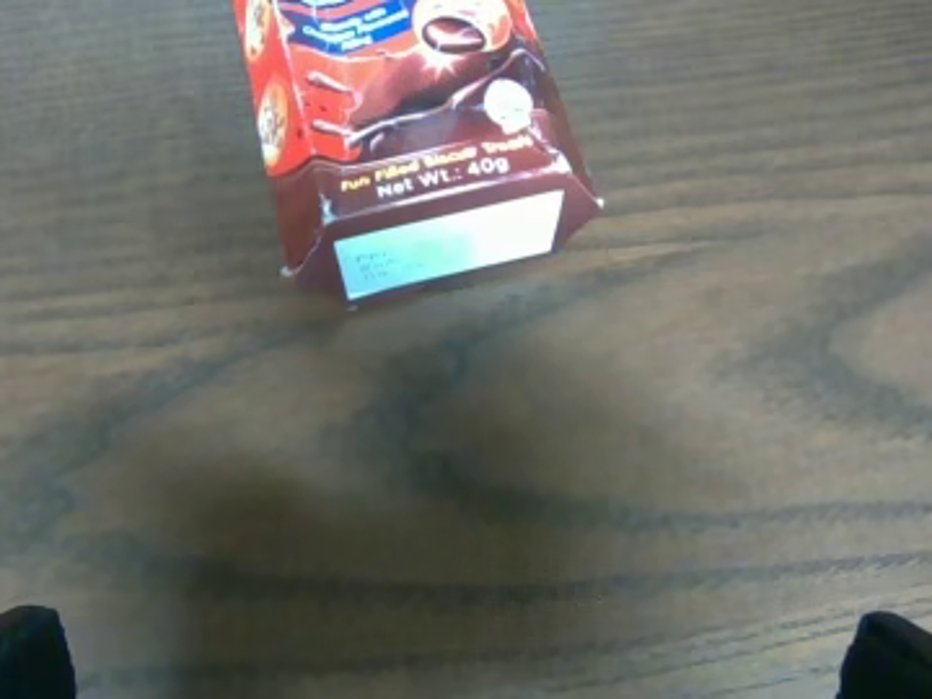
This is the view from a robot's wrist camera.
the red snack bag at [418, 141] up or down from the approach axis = up
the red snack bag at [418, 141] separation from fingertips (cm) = 12.7
